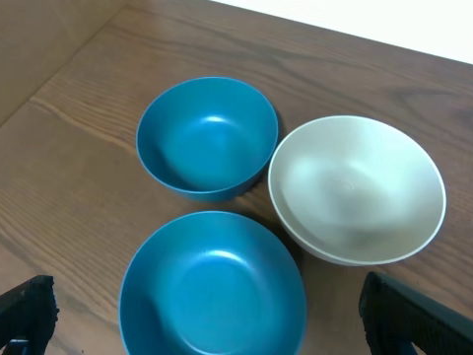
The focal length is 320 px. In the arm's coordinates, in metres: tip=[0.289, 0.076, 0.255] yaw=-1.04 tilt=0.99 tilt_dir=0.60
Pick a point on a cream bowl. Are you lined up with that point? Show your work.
Cream bowl: at (357, 187)
Where the gripper would land, going straight down: (225, 342)
Gap right in the image ≈ 0.163 m
Gap up in the image ≈ 0.167 m
Image right, in the arm's axes = (cos(yaw), sin(yaw)) = (cos(-1.04), sin(-1.04)) = (0.506, -0.862)
Image up, in the arm's axes = (-sin(yaw), cos(yaw)) = (0.862, 0.506)
Move = gap right · image right + gap up · image up = 0.163 · (0.506, -0.862) + 0.167 · (0.862, 0.506) = (0.226, -0.056) m
Goal = tip + move = (0.289, 0.076) + (0.226, -0.056) = (0.515, 0.020) m
Distance to move = √(0.226² + (-0.056)²) = 0.233 m
Lined up (within 0.02 m)? 0.233 ≥ 0.02, so no
